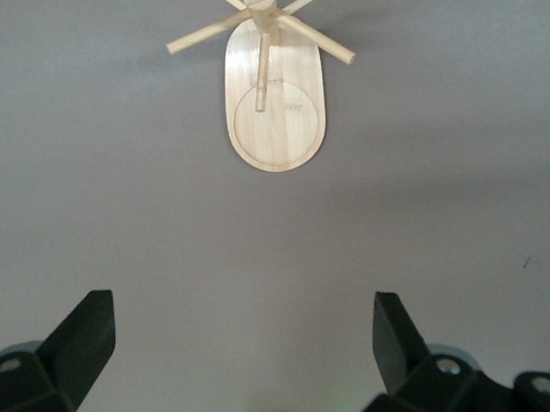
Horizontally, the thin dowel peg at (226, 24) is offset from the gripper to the left.
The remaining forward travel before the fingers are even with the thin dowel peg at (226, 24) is 8.7 inches.
